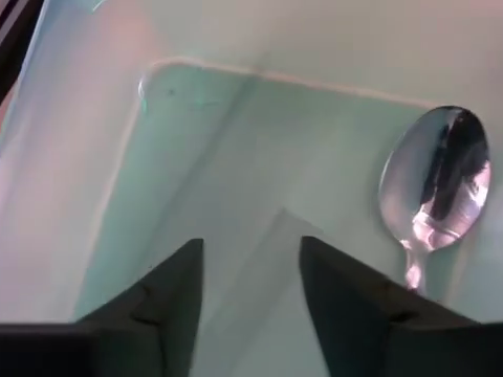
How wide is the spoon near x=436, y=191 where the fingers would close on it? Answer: 5.5 cm.
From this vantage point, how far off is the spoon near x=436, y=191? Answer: 13.6 cm.
